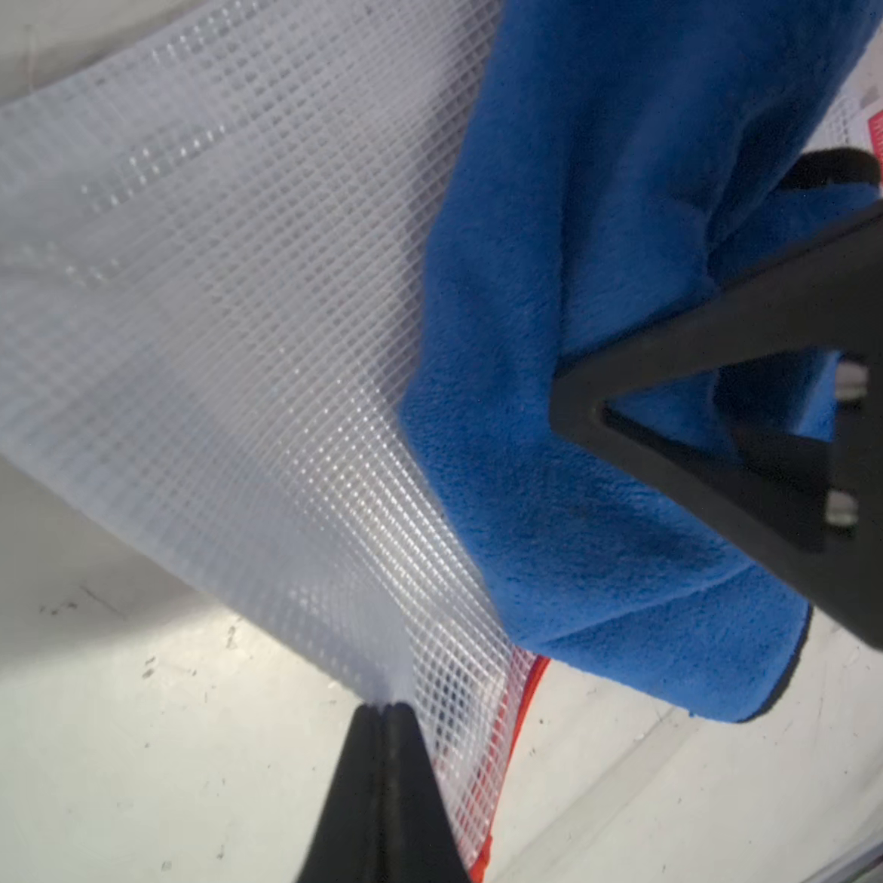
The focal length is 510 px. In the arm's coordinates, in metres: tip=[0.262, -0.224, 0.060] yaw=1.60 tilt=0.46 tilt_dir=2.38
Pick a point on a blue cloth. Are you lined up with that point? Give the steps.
Blue cloth: at (649, 108)
Spot straight below the gripper: (339, 620)
Error right in the picture ~ 0.050 m
Error up in the picture ~ 0.109 m
Picture right, in the arm's axes = (cos(yaw), sin(yaw)) = (cos(1.60), sin(1.60)) = (-0.029, 1.000)
Picture up, in the arm's axes = (-sin(yaw), cos(yaw)) = (-1.000, -0.029)
Move = error right * picture right + error up * picture up = 0.050 * (-0.029, 1.000) + 0.109 * (-1.000, -0.029) = (-0.110, 0.047) m
Target = tip + move = (0.262, -0.224) + (-0.110, 0.047) = (0.152, -0.177) m
Length of the move = sqrt((-0.110)**2 + 0.047**2) = 0.120 m
Lined up (within 0.02 m)? 0.120 >= 0.02, so no
